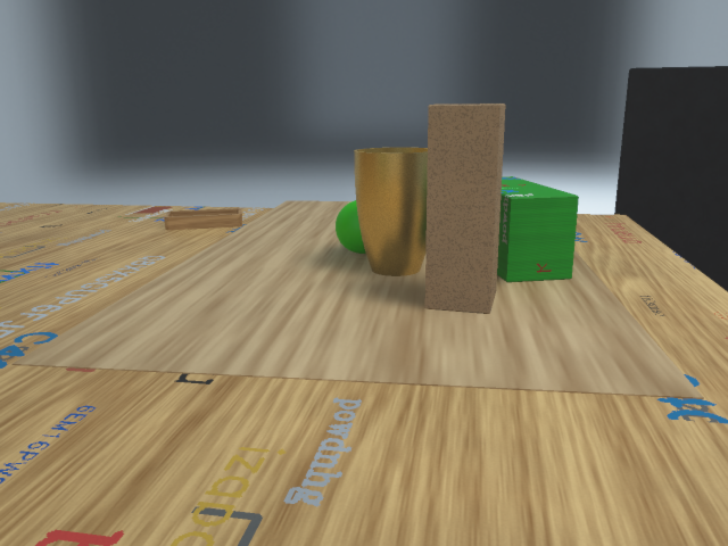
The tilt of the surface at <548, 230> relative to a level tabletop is 90 deg.
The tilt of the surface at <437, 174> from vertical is 0 deg.
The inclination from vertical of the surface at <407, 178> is 1 deg.
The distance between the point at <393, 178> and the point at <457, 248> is 0.074 metres.
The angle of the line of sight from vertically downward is 74 deg.
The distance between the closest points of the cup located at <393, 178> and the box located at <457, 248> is 0.023 metres.
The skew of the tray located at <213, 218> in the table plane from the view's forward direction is 79 deg.
